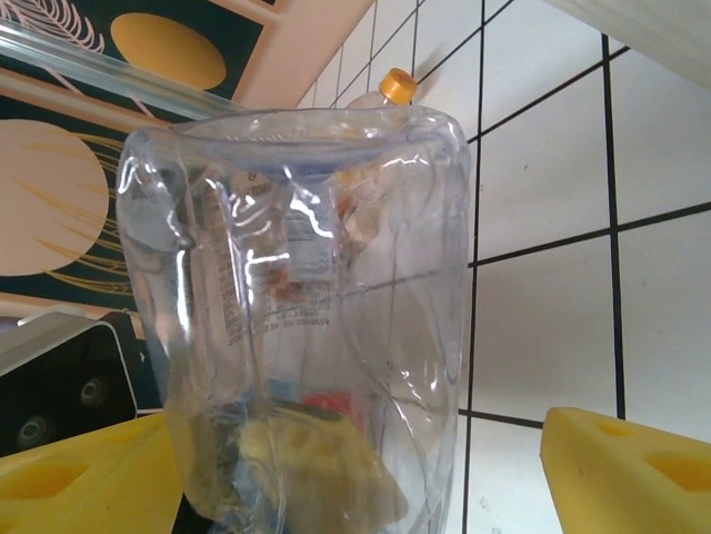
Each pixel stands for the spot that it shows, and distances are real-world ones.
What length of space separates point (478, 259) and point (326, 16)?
48.8cm

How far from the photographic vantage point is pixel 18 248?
0.671m

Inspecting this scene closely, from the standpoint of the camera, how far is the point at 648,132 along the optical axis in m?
0.214

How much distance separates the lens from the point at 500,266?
28.4 centimetres

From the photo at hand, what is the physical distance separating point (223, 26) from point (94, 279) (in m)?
0.448

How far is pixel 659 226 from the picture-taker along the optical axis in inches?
7.88

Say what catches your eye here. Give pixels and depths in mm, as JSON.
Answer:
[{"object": "orange-capped bottle", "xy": [397, 85], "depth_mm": 382}]

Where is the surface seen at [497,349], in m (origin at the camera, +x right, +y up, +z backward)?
(0.089, -0.049, -0.273)

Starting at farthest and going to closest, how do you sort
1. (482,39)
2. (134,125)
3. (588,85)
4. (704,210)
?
(134,125) → (482,39) → (588,85) → (704,210)

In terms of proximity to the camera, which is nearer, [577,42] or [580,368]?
[580,368]

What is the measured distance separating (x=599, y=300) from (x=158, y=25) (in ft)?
2.386

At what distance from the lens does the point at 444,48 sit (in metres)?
0.398

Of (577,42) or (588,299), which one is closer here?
(588,299)

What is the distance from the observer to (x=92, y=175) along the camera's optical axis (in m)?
0.735

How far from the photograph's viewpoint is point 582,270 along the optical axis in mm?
231

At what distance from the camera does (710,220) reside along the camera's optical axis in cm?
18.3

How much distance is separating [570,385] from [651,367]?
42mm

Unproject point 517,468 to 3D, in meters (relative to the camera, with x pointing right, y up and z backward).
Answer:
(0.090, -0.109, -0.242)
